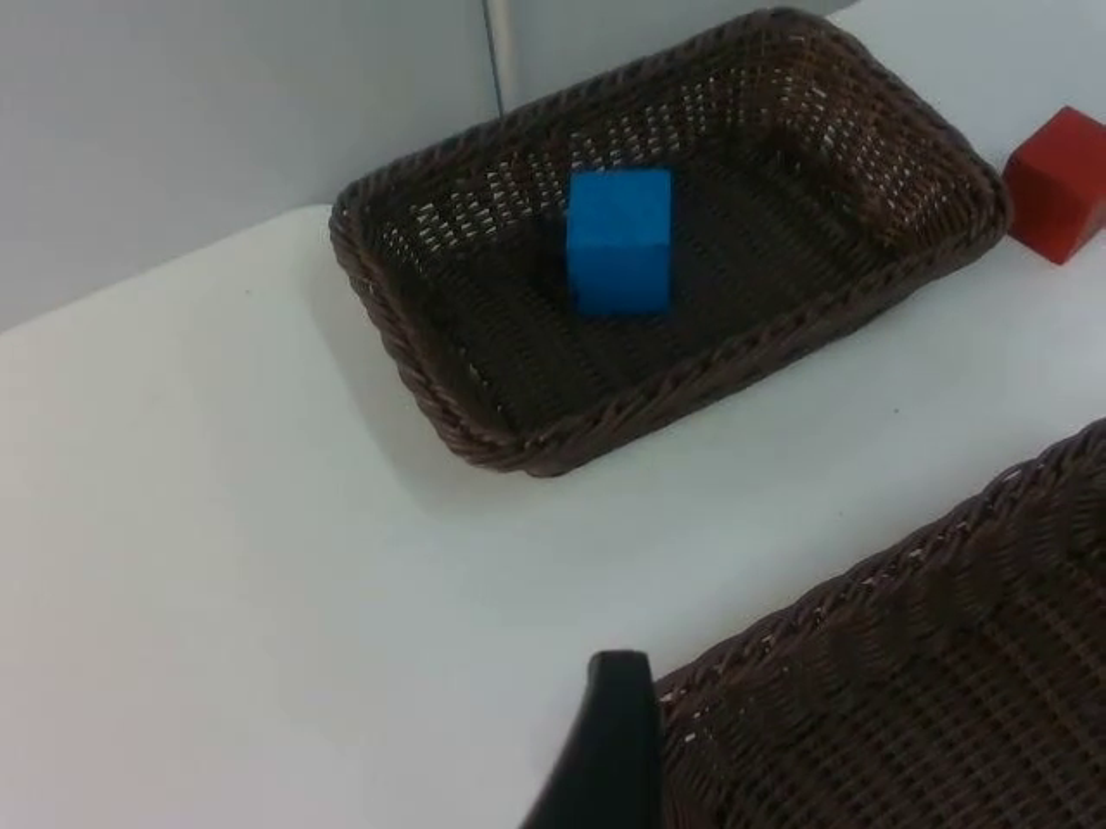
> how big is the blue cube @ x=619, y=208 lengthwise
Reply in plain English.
Approximately 2.7 inches.
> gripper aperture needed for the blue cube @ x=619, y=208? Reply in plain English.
It's about 1.9 inches across.
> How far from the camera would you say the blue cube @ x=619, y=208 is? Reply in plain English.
20.0 inches, roughly.
